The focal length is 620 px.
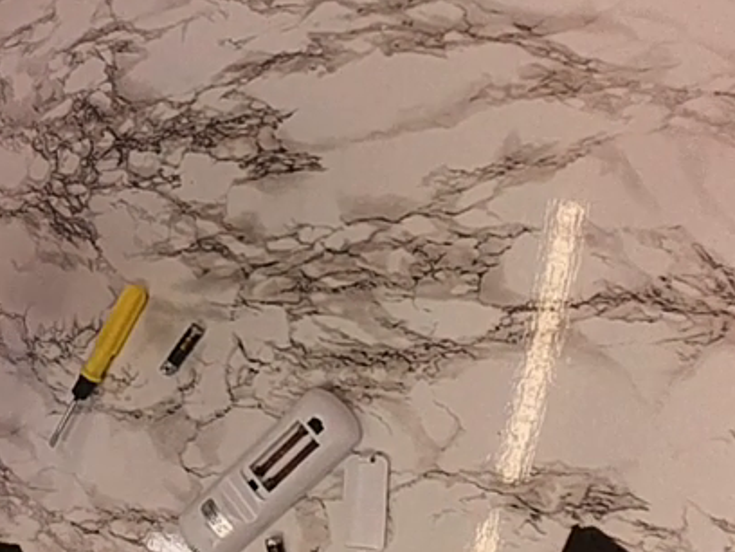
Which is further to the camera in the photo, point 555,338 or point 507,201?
point 507,201

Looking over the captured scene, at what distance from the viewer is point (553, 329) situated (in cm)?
36.2

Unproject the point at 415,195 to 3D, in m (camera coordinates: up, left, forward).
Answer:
(0.053, -0.032, 0.409)

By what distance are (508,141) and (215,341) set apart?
243 mm

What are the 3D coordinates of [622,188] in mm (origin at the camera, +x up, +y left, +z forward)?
(54, -162, 369)

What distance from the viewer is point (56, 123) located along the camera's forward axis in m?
0.541

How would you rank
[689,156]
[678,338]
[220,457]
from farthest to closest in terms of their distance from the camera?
[220,457] → [689,156] → [678,338]

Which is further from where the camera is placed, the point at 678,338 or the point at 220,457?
the point at 220,457

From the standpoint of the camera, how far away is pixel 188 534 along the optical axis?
1.224 feet

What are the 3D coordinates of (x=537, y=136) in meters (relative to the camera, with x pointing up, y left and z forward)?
(0.091, -0.114, 0.394)

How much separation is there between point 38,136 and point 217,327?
0.302m

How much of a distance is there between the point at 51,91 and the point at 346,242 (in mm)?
377

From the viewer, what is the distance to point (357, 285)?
405 millimetres

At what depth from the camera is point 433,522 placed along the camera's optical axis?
1.156 feet

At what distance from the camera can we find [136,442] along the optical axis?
1.393 ft

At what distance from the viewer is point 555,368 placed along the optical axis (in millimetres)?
355

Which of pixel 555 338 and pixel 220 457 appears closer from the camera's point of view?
pixel 555 338

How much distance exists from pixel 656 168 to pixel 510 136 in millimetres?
99

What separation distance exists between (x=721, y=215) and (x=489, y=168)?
0.509 feet

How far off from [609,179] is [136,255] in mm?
353

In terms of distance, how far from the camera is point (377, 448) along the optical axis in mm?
374

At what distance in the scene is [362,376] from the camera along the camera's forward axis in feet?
1.276

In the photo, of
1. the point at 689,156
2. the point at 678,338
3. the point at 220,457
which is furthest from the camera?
the point at 220,457
